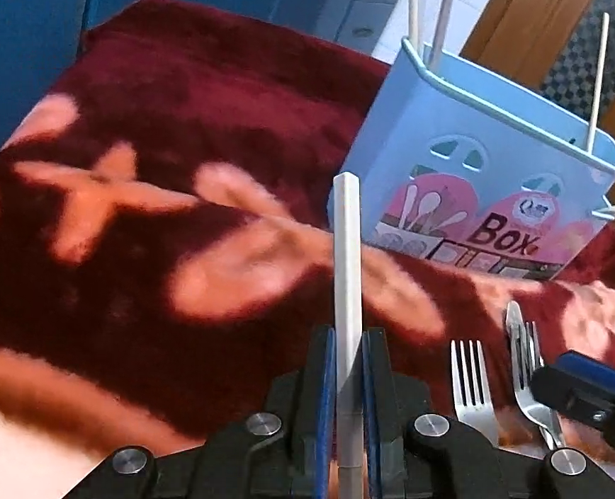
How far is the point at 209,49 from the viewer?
1.183 feet

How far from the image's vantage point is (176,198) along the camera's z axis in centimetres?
22.0

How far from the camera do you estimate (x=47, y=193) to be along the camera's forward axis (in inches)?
7.45

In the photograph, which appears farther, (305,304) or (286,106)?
(286,106)

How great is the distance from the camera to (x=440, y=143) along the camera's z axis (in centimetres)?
20.6

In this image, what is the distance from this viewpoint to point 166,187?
0.248 m

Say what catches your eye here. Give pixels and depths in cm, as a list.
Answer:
- box [455,151]: 20.8 cm
- forks [472,378]: 20.1 cm
- pale grey chopstick [346,265]: 12.6 cm

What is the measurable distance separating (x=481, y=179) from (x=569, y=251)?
121mm

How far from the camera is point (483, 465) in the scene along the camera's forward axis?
6.3cm

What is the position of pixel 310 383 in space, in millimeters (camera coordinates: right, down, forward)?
(0, 29, 91)

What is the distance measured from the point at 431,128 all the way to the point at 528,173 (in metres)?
0.064

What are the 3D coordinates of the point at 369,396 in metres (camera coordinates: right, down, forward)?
(0.013, 0.032, 0.091)

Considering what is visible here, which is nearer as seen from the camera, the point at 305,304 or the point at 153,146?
the point at 305,304

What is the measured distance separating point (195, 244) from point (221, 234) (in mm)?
16

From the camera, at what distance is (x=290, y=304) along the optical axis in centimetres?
19.9

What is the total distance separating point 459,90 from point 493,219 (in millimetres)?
87

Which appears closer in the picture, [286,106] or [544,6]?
[286,106]

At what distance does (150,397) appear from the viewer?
148 millimetres
